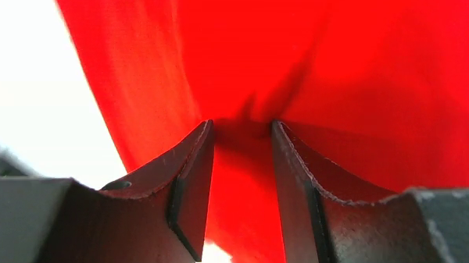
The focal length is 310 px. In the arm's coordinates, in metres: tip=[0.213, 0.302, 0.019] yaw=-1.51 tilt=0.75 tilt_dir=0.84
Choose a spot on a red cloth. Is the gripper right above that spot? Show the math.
Red cloth: at (316, 15)
Where the gripper would land: (249, 124)
Offset right in the picture ~ 0.029 m
Offset up in the picture ~ 0.054 m
Picture right, in the arm's axes = (cos(yaw), sin(yaw)) = (cos(-1.51), sin(-1.51)) = (0.061, -0.998)
Picture up, in the arm's axes = (-sin(yaw), cos(yaw)) = (0.998, 0.061)
Move = offset right * picture right + offset up * picture up = 0.029 * (0.061, -0.998) + 0.054 * (0.998, 0.061) = (0.056, -0.026) m
Goal = tip + move = (0.213, 0.302) + (0.056, -0.026) = (0.269, 0.276) m
Distance to move = sqrt(0.056**2 + (-0.026)**2) = 0.062 m
Lined up (within 0.02 m)? 0.062 >= 0.02, so no
